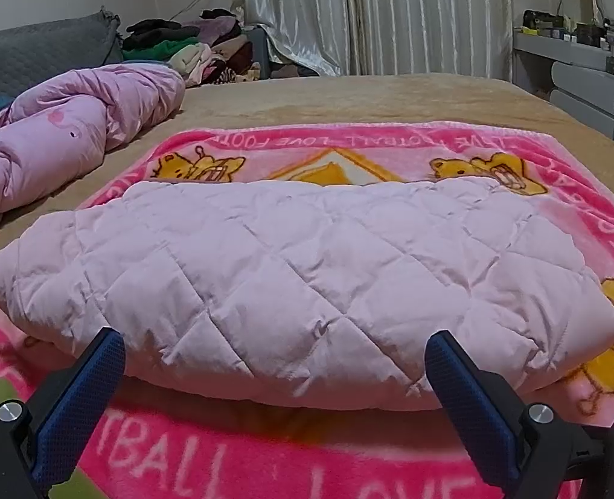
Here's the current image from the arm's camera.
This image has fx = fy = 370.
180 millimetres: is point <378, 237> farther than that from the camera?
=> Yes
Does point <218, 202> appear deeper in the image than point <354, 63>?
=> No
the camera and point <180, 197> less than 180 millimetres apart?
=> No
Need depth of point <260, 193> from the camera.
=> About 382 millimetres from the camera.
Range to point <581, 264>?
=> I'd say 231 millimetres.
